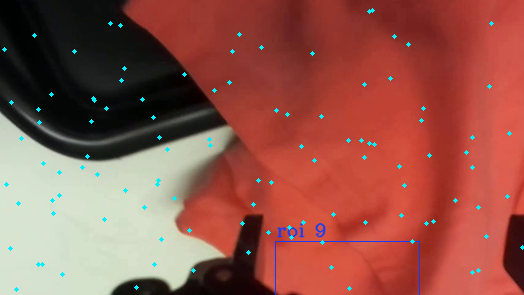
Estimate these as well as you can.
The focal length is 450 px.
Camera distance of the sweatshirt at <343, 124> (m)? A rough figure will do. 0.21 metres.
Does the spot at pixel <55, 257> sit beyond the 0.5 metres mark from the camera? No.
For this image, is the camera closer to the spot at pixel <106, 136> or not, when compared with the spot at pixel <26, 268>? Yes.
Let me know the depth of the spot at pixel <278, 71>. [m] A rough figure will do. 0.20 metres.
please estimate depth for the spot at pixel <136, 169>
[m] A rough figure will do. 0.25 metres.
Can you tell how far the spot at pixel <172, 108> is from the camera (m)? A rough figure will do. 0.22 metres.
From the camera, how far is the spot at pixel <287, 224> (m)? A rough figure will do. 0.24 metres.
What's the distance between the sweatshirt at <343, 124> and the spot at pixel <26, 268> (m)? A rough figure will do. 0.20 metres.
